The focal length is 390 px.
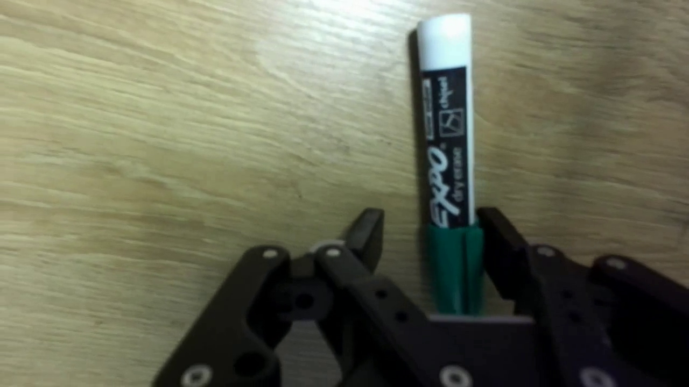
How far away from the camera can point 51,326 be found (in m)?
0.175

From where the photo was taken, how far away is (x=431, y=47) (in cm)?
14.9

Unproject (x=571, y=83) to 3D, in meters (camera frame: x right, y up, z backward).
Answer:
(0.095, 0.047, -0.167)

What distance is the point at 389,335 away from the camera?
0.274ft

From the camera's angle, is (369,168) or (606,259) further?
(369,168)

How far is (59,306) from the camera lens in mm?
174

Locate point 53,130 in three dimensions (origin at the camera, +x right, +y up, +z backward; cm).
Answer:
(-11.6, 2.5, -15.6)

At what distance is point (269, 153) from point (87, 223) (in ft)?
0.269

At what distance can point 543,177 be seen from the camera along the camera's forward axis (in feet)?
0.579

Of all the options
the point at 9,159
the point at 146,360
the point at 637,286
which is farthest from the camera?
the point at 146,360

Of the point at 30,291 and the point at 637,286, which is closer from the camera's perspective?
the point at 637,286

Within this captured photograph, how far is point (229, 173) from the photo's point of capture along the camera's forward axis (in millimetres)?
166

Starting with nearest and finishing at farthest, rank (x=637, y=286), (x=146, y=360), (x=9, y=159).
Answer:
(x=637, y=286) → (x=9, y=159) → (x=146, y=360)

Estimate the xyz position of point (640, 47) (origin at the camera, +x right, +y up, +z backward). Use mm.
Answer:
(122, 61, -165)

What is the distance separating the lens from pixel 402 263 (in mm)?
183

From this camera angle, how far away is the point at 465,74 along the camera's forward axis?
0.150 meters

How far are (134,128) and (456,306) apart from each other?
15.4cm

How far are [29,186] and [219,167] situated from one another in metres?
0.076

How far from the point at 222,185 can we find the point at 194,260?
37mm

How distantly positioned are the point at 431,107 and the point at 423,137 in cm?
1.6

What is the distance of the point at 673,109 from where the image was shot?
0.173 m

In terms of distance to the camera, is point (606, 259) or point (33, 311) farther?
point (33, 311)

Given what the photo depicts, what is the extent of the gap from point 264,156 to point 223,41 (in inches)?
1.85
